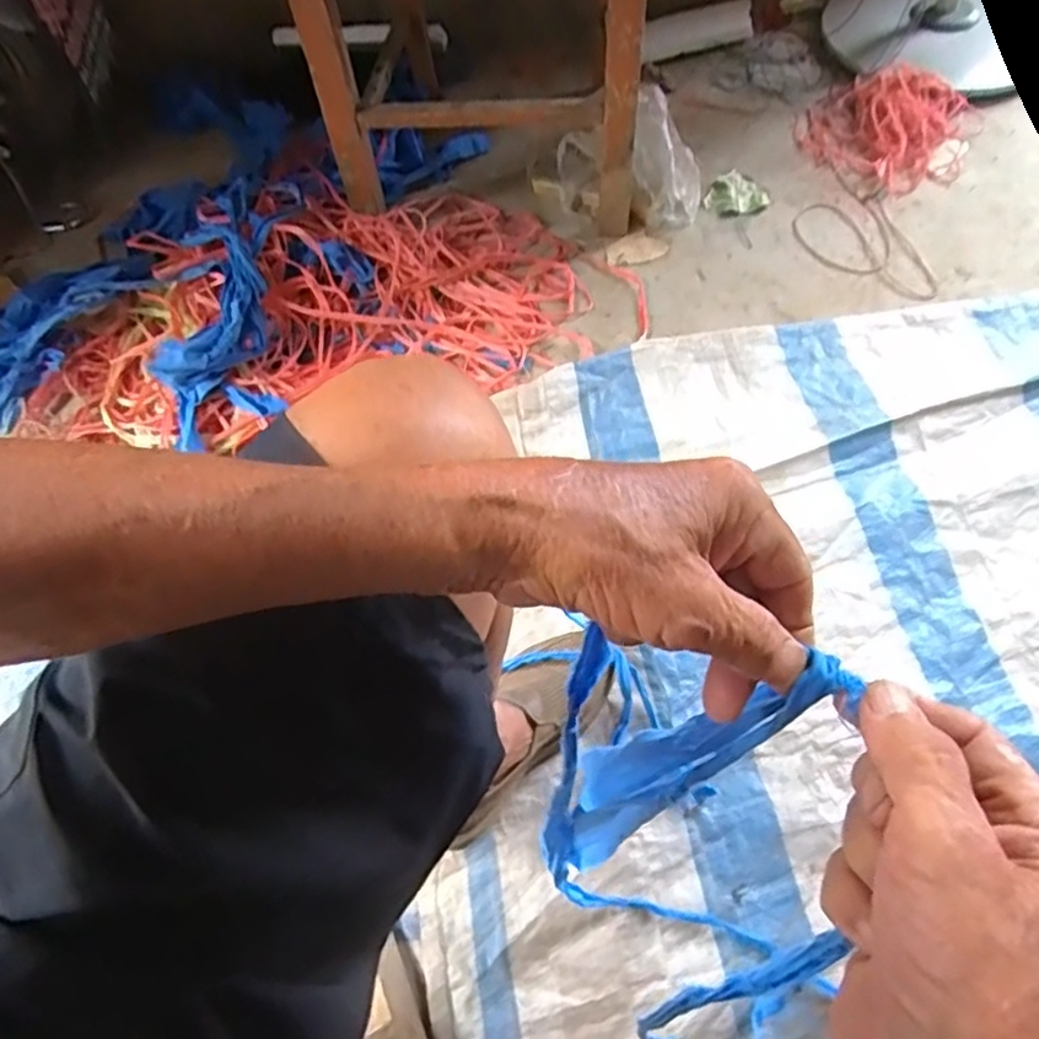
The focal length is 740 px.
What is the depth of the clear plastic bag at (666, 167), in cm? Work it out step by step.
Edges: (657, 83), (669, 234)
Real span ≈ 24.1 cm
Apparent span = sqrt((669 - 657)^2 + (234 - 83)^2) = 151 px
Depth = focal length * real span / apparent span = 740 * 24.1 / 151 = 118.1 cm
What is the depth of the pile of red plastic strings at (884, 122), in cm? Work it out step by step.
Edges: (796, 139), (964, 140)
Real span ≈ 29.5 cm
Apparent span = sqrt((964 - 796)^2 + (140 - 139)^2) = 168 px
Depth = focal length * real span / apparent span = 740 * 29.5 / 168 = 129.9 cm
